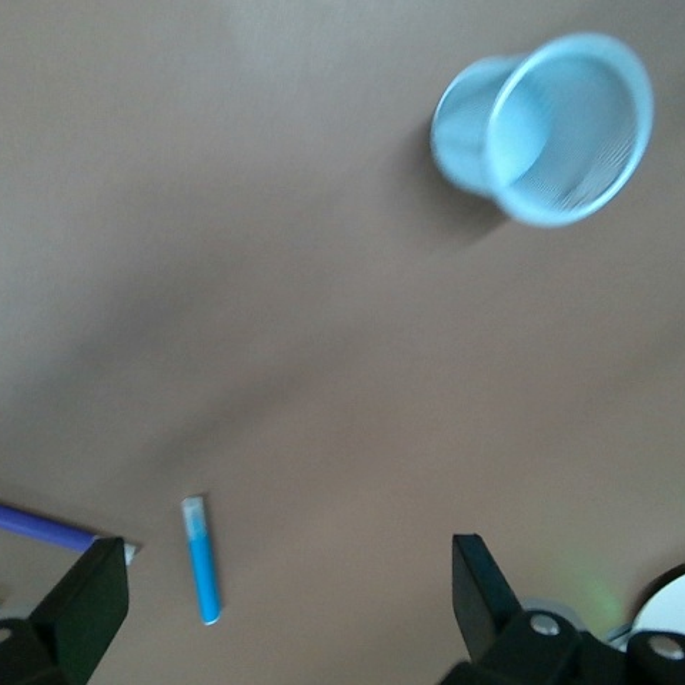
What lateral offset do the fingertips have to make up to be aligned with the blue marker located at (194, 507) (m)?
0.094 left
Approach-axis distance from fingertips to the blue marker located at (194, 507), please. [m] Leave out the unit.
0.279
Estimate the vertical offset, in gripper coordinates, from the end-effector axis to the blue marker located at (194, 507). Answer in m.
0.107 down
